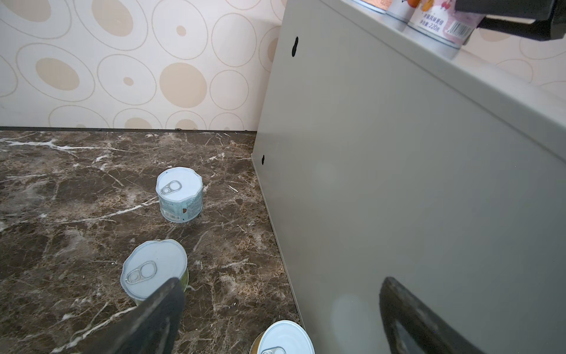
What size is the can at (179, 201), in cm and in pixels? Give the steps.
Physical span: about 9.5 cm
Edge pixels: (179, 167), (179, 222)
Span in the image = 222 - 167 = 55 px
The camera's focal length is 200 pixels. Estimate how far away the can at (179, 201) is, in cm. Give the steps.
Depth = focal length * physical span / span in the image = 200 * 9.5 / 55 = 34.5 cm
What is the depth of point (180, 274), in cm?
26.4
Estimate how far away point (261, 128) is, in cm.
45.1
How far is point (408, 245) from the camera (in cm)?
15.4
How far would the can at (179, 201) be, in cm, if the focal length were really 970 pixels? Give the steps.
Depth = focal length * physical span / span in the image = 970 * 9.5 / 55 = 167.5 cm
